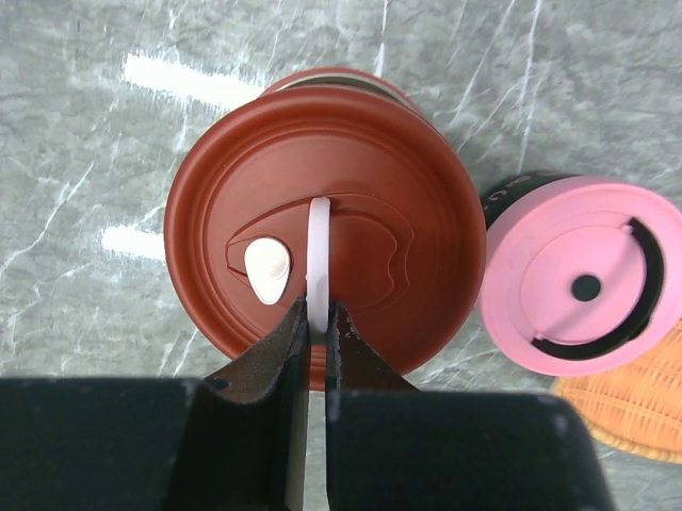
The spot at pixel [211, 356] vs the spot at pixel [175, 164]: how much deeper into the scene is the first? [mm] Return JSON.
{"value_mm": 46}
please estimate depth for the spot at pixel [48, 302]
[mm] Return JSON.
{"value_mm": 305}
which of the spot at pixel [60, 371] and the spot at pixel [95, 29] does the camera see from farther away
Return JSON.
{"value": "spot at pixel [60, 371]"}
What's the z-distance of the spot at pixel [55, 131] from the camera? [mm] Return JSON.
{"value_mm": 269}
